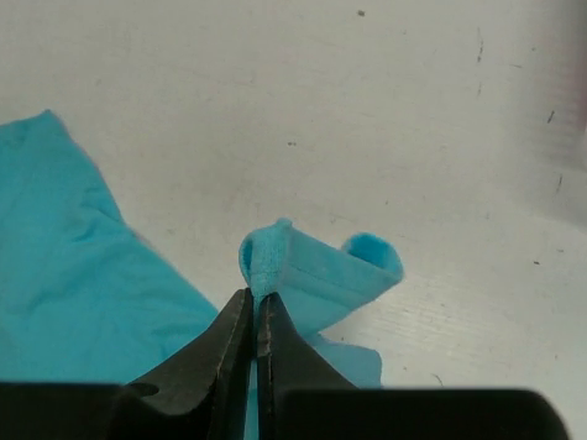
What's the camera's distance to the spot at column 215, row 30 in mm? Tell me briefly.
Maybe 462 millimetres.

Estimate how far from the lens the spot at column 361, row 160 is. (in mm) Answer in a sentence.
Its depth is about 421 millimetres.

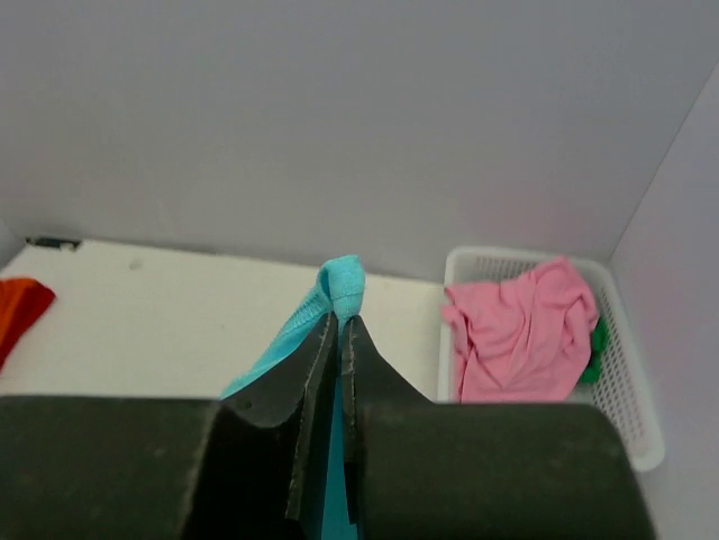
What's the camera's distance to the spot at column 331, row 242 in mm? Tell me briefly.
Maybe 821 millimetres.

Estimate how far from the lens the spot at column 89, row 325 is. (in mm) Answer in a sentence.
Its depth is about 784 millimetres.

